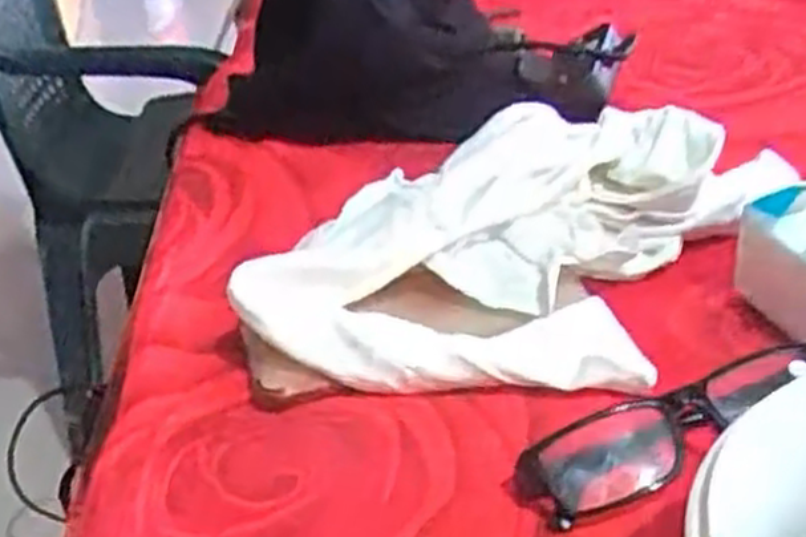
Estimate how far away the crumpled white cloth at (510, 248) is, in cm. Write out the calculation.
Opposite edges: (227, 294), (796, 176)
Physical size ≈ 28.5 cm
Size in pixels = √((796 - 227)² + (294 - 176)²) = 581 px
Focal length ≈ 1040 px
Distance = focal length · physical size / size in pixels = 1040 · 28.5 / 581 = 51.0 cm
